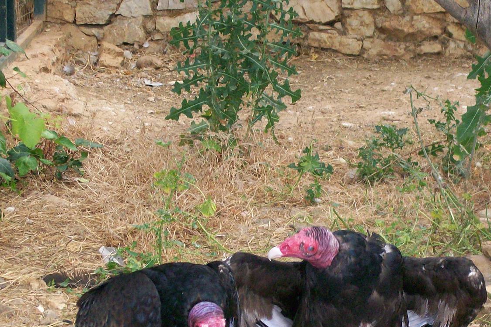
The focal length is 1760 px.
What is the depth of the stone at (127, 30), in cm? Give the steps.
Opposite edges: (103, 34), (146, 35)
Physical span ≈ 20.1 cm
Span in pixels = sqrt((146 - 103)^2 + (35 - 34)^2) = 43 px
Depth = focal length * physical span / span in pixels = 1760 * 20.1 / 43 = 822.7 cm
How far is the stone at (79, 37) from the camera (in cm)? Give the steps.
Opposite edges: (62, 29), (97, 48)
Physical span ≈ 19.4 cm
Span in pixels = sqrt((97 - 62)^2 + (48 - 29)^2) = 40 px
Depth = focal length * physical span / span in pixels = 1760 * 19.4 / 40 = 853.6 cm
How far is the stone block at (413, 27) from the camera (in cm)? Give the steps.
Opposite edges: (376, 28), (444, 27)
Physical span ≈ 31.7 cm
Span in pixels = sqrt((444 - 376)^2 + (28 - 27)^2) = 68 px
Depth = focal length * physical span / span in pixels = 1760 * 31.7 / 68 = 820.5 cm
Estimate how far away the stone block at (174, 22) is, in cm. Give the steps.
Opposite edges: (155, 24), (195, 19)
Physical span ≈ 19.8 cm
Span in pixels = sqrt((195 - 155)^2 + (24 - 19)^2) = 40 px
Depth = focal length * physical span / span in pixels = 1760 * 19.8 / 40 = 871.2 cm
